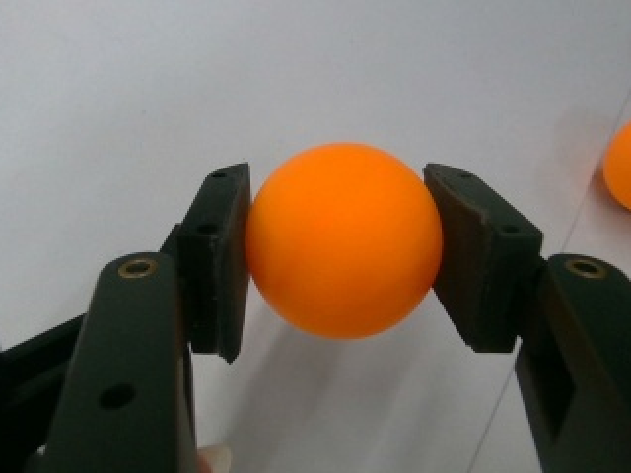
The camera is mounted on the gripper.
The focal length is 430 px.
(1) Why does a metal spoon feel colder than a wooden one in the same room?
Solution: Metal conducts heat away from your hand faster than wood does.
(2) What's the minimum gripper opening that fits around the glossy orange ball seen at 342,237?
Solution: Best guess: 4.0 cm.
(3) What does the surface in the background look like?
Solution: It is a plain, pale grey or white surface with a thin line running across its right side.
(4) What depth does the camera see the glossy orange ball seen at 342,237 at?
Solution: That's 7.7 cm.
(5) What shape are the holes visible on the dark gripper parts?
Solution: The holes are round.
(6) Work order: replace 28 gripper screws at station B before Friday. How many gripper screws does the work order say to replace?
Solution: 28 screws
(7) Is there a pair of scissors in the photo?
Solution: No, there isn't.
